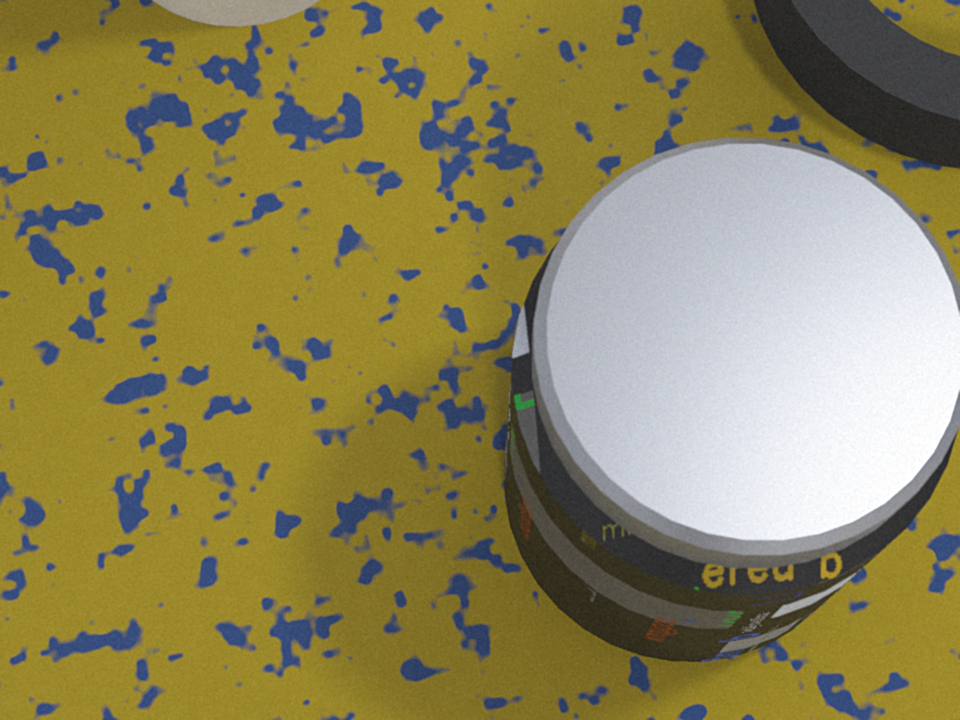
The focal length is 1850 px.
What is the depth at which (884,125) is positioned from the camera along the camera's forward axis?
409 millimetres

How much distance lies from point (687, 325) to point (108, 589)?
15.5 cm

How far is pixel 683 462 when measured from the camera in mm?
286

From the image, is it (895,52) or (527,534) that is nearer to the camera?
(527,534)

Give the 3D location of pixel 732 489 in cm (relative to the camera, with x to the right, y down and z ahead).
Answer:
(3.9, 2.0, 28.5)

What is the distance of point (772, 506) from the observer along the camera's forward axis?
28.4 cm

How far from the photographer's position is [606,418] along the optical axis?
0.288 meters

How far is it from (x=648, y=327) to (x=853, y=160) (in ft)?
0.468

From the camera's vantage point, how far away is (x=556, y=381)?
0.290 m

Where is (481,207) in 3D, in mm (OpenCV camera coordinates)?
(0, -34, 413)

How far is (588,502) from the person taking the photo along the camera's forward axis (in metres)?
0.301

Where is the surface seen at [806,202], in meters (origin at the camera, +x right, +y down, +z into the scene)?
(0.053, -0.025, 0.299)

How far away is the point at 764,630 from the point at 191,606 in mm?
121

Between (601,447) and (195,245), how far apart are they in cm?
15.3

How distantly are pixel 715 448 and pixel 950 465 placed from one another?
5.01 inches

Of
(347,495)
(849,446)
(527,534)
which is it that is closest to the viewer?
(849,446)

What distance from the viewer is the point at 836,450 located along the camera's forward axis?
287 mm

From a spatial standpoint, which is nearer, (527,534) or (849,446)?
(849,446)

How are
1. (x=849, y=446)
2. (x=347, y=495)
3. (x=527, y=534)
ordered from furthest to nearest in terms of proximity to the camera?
(x=347, y=495) > (x=527, y=534) > (x=849, y=446)

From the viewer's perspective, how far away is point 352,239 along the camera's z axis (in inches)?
16.17

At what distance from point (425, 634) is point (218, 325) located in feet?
0.268

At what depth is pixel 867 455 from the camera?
287 millimetres
